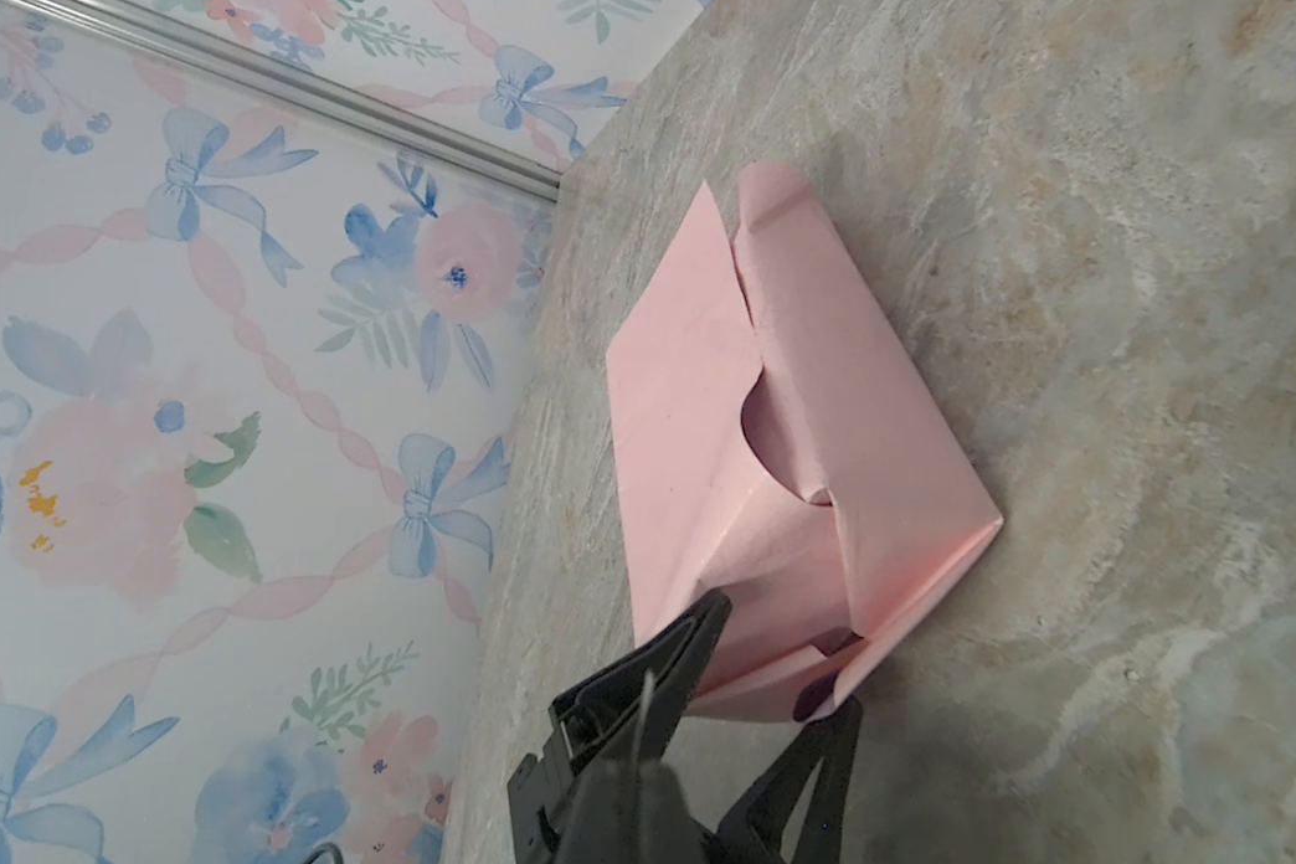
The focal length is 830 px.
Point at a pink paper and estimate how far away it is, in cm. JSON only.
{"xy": [802, 489], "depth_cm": 28.1}
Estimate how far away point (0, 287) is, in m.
0.774
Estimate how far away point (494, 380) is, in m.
0.974
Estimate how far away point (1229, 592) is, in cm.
22.8
